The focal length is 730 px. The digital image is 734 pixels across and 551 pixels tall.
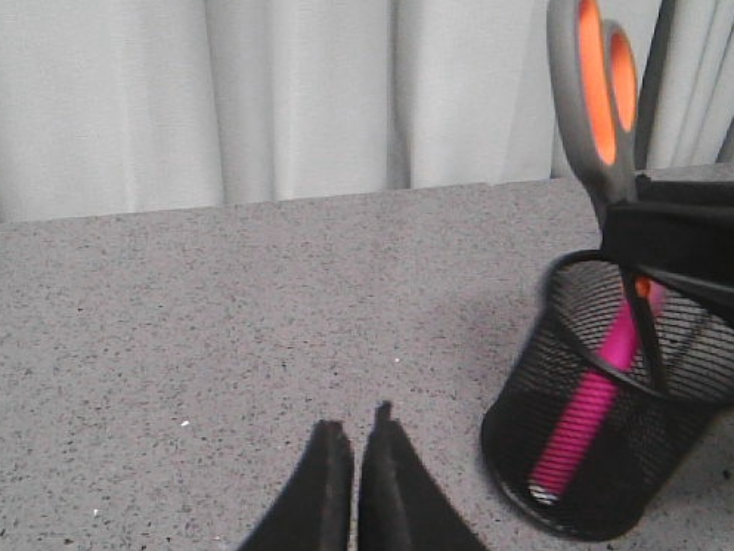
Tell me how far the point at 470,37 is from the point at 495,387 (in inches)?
10.70

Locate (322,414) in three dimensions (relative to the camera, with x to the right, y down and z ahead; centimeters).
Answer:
(-2.3, 7.2, 37.8)

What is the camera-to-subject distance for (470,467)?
0.356m

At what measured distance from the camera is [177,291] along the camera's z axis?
45.4cm

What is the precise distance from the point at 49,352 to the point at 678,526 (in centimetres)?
32.9

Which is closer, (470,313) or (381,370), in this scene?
(381,370)

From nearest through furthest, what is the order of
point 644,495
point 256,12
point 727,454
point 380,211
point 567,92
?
point 567,92 < point 644,495 < point 727,454 < point 256,12 < point 380,211

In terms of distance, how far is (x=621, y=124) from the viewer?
26.4 cm

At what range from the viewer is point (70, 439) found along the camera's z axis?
351 mm

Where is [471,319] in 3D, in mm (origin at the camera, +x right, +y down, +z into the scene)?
(66, 28, 457)

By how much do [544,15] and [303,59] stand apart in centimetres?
18.2

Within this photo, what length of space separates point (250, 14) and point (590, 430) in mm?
353

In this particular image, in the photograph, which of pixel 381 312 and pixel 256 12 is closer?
pixel 381 312

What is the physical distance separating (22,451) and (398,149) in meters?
0.366

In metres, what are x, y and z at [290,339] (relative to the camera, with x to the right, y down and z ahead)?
(-0.045, 0.037, 0.426)

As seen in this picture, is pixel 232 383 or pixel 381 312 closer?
pixel 232 383

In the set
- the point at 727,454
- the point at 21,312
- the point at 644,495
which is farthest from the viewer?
the point at 21,312

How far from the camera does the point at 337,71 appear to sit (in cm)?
52.2

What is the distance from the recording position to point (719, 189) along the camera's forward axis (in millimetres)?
275

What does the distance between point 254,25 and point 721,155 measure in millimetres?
463

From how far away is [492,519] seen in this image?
0.332 m

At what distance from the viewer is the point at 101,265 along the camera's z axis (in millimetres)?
470

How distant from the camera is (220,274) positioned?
1.557 feet
